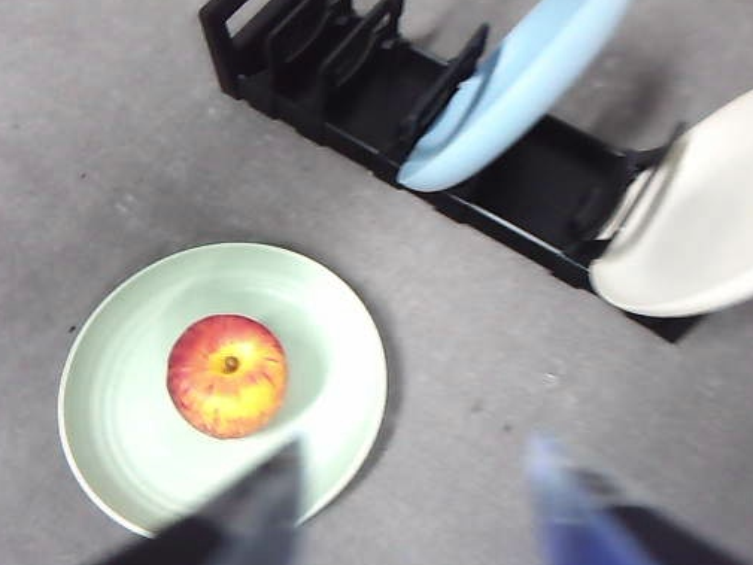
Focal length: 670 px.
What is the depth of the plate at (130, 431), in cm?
40.3
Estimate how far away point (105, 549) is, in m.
0.403
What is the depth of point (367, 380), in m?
0.437
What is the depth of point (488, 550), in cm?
41.8
